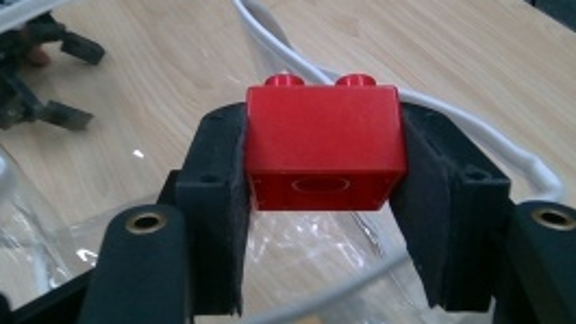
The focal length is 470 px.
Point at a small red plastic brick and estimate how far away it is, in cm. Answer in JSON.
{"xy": [322, 133], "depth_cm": 9.7}
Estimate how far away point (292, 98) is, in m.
0.104
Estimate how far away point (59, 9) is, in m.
0.537
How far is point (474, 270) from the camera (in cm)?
7.6
